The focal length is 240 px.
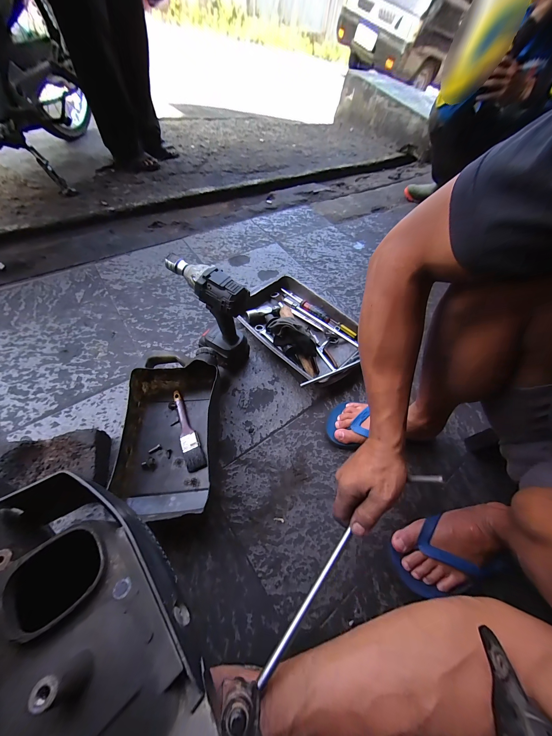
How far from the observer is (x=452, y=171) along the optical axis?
3.580 ft

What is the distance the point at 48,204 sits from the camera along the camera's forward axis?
994 mm

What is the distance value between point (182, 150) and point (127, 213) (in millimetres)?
853

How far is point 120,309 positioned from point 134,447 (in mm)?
413

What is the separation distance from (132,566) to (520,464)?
556mm

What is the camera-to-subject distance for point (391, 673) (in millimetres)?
229

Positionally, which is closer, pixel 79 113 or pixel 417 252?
pixel 417 252

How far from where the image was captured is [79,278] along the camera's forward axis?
741 mm

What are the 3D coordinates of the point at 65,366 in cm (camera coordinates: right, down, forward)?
(-50.1, -0.3, 58.2)

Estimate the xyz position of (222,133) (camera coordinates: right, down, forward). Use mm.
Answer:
(-411, -1799, 1873)

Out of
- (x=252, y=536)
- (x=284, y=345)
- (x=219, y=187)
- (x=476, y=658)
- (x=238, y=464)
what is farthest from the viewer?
(x=219, y=187)

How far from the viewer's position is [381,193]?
125.8 centimetres

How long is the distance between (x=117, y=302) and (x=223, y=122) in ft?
7.260

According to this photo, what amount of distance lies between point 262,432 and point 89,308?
0.597 metres

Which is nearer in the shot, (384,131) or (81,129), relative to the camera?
(81,129)

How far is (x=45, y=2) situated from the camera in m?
1.054

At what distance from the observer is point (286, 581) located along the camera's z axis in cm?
41.9

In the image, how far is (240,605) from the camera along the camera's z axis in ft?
1.301

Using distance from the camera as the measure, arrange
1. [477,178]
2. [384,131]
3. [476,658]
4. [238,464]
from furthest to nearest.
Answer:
1. [384,131]
2. [238,464]
3. [476,658]
4. [477,178]

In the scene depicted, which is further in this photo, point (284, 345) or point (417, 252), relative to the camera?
point (284, 345)

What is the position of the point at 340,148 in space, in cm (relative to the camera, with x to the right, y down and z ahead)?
(43.8, -147.8, 164.5)

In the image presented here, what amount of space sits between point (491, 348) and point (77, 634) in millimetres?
434

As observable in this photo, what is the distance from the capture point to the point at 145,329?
663mm
